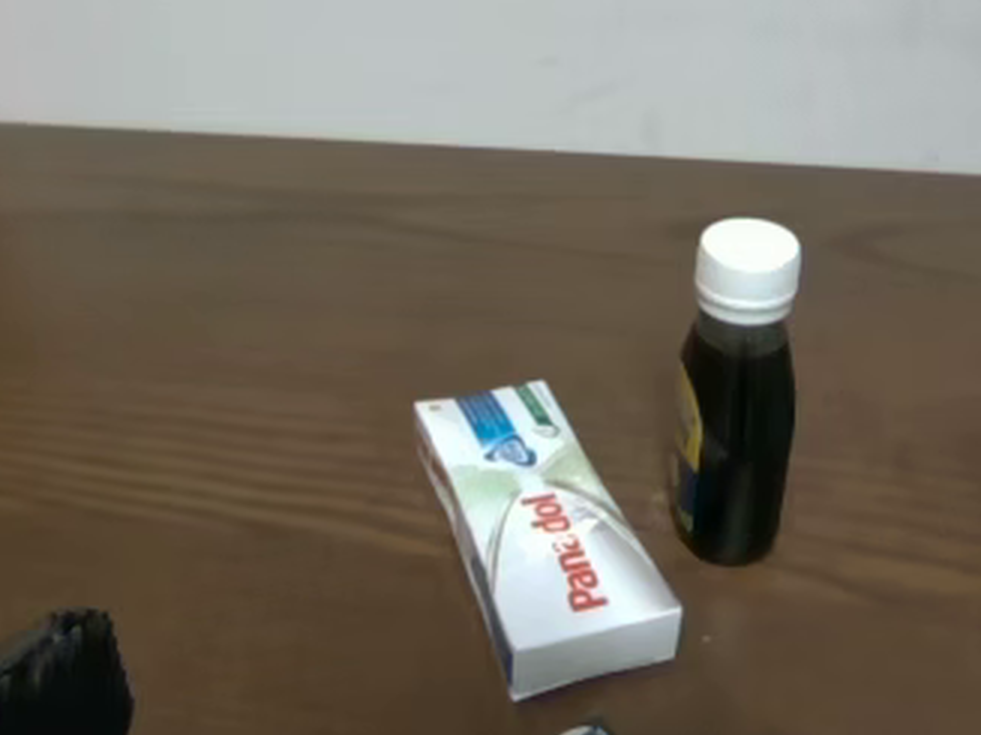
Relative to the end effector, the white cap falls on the right.
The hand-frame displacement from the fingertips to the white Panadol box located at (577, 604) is 0.4 cm right, 12.3 cm down and 13.8 cm forward.
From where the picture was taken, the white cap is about 27.7 cm away.
